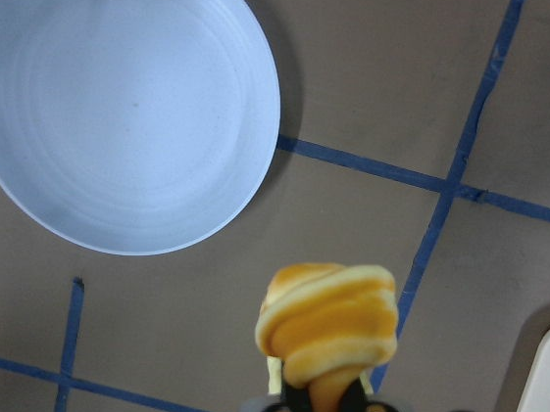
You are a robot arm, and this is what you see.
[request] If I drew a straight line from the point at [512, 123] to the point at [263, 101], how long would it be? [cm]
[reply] 17.0 centimeters.
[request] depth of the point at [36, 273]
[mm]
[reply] 358 millimeters.
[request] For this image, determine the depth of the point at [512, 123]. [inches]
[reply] 12.1 inches.
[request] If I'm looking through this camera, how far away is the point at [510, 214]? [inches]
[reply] 12.8 inches.
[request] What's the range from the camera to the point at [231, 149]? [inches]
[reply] 12.7 inches.
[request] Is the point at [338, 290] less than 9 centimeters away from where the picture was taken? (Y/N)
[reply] N.
